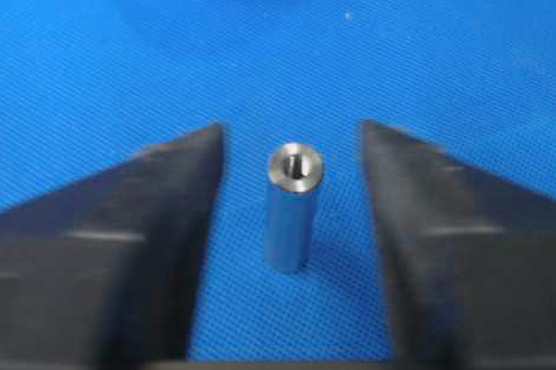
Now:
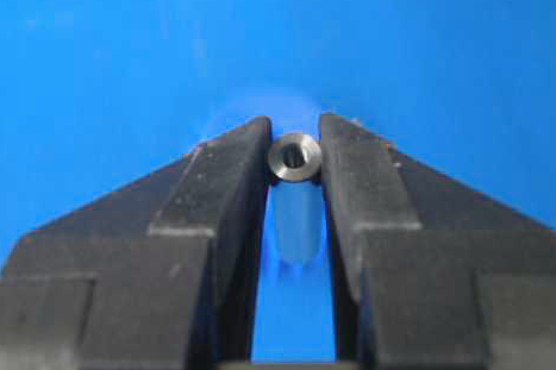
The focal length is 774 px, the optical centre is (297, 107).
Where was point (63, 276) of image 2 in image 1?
on the gripper
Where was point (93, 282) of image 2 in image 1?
on the gripper
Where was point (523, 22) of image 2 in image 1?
out of view
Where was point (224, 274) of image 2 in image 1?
on the gripper
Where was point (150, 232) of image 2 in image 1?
on the gripper
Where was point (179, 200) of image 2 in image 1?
on the gripper
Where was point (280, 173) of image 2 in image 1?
moved
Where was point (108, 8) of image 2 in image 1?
out of view
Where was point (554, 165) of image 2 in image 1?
out of view
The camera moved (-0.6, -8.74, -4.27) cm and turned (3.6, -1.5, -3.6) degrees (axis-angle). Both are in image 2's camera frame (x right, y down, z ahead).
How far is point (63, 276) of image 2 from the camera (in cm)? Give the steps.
Same point in image 1: it moves with the camera, so can't triangulate
Depth by eye ≈ 8.0 cm
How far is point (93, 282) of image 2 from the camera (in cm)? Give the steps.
Same point in image 1: it moves with the camera, so can't triangulate
Depth by eye ≈ 7.9 cm
